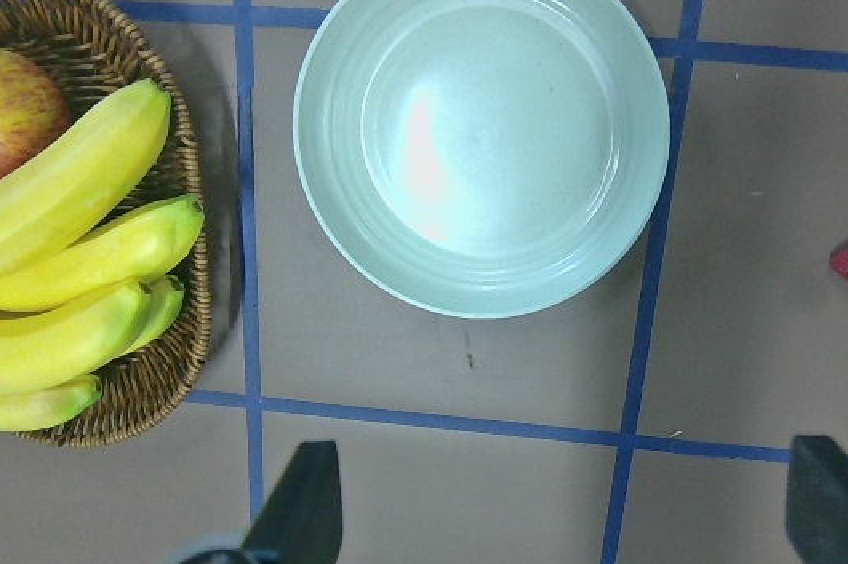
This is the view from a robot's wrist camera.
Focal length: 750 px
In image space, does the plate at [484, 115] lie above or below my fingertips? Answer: above
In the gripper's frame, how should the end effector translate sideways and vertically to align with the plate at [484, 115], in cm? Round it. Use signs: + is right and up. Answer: (-3, 7)
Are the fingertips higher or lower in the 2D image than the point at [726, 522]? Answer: higher
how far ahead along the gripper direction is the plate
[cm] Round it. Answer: 27
